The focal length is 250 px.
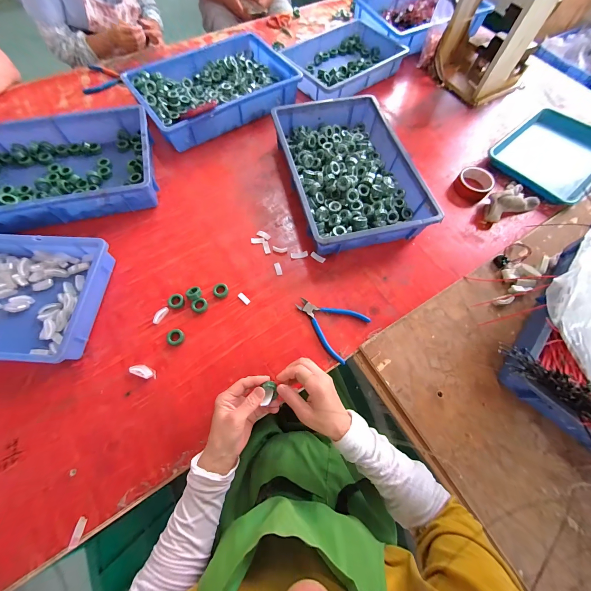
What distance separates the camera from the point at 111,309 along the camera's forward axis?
51.8 centimetres

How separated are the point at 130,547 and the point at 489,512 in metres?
0.77

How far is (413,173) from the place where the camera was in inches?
23.99

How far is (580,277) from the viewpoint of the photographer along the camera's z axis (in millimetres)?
435

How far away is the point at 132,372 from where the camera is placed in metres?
0.46

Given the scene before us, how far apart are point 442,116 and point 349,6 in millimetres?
677

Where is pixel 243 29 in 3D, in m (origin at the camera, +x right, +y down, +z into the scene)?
(-0.197, -1.001, 0.956)

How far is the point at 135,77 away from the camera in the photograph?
707 mm

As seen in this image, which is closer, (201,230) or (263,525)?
(263,525)

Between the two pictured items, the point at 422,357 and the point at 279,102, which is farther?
the point at 279,102

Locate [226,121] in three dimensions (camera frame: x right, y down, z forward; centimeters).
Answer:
(-19.1, -48.5, 70.7)

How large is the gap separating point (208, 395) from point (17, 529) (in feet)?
1.08

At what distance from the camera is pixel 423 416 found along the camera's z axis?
1.496ft

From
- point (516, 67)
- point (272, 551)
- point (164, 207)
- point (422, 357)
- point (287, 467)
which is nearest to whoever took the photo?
point (272, 551)

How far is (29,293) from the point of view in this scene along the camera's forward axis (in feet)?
1.72

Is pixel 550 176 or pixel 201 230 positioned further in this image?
pixel 550 176

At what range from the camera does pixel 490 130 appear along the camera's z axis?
788mm

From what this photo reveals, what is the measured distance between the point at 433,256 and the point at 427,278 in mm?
65

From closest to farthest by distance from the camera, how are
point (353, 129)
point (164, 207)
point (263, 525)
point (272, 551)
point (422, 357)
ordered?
point (272, 551)
point (263, 525)
point (422, 357)
point (164, 207)
point (353, 129)

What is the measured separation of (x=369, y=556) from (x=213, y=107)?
0.92 metres

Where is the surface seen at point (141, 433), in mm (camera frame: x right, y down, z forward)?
(-265, 237, 437)

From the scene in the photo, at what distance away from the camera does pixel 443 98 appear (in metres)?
0.86

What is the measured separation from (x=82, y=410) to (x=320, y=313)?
0.47 meters
